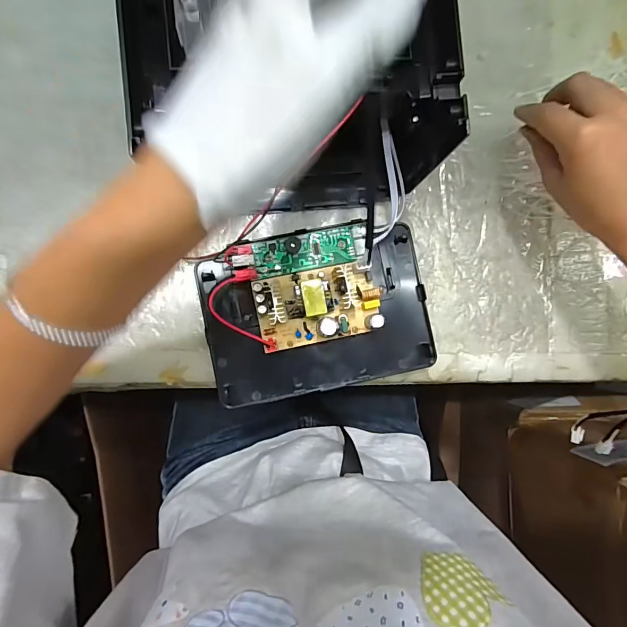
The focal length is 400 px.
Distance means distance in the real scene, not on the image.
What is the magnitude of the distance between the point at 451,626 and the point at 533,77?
0.441 metres

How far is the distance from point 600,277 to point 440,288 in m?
0.152

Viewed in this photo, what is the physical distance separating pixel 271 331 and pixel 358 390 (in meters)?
0.264

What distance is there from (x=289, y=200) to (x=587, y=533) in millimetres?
528

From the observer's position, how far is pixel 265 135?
0.446 feet

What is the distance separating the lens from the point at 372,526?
31.0 centimetres

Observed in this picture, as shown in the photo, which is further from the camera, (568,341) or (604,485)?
(604,485)

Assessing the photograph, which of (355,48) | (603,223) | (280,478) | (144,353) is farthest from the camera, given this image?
(280,478)

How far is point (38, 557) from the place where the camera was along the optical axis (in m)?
0.245

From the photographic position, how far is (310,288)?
1.042 ft

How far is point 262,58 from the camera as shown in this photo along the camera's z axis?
0.446 ft

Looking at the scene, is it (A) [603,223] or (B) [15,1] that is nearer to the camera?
(A) [603,223]

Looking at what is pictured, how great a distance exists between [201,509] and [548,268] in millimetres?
430

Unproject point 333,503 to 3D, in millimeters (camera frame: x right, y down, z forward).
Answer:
(17, 161, 343)

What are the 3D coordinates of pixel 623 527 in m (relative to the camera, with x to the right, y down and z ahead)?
(0.335, 0.231, 0.436)

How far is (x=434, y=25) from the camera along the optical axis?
0.268 meters

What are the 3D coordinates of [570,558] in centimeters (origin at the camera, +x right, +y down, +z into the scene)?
(33.2, 31.7, 52.1)

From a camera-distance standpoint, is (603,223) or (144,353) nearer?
(603,223)

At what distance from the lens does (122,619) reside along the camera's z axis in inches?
10.19

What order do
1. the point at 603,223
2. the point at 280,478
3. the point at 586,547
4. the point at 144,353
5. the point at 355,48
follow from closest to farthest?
1. the point at 355,48
2. the point at 603,223
3. the point at 144,353
4. the point at 280,478
5. the point at 586,547

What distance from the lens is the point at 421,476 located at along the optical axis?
476 millimetres

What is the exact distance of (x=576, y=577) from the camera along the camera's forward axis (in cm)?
50.8

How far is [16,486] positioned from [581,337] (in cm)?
45.5
